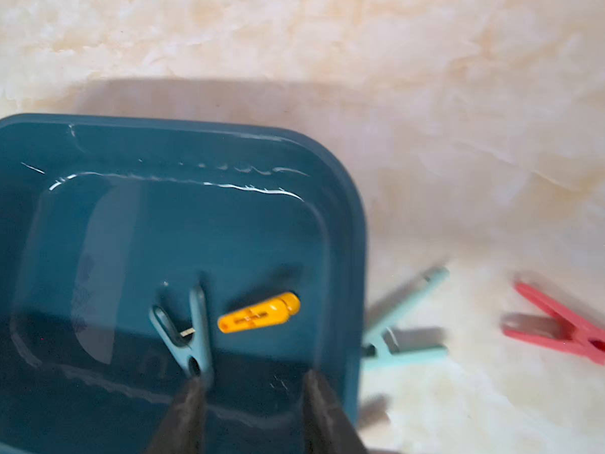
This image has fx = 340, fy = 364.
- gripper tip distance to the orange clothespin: 10.3 cm
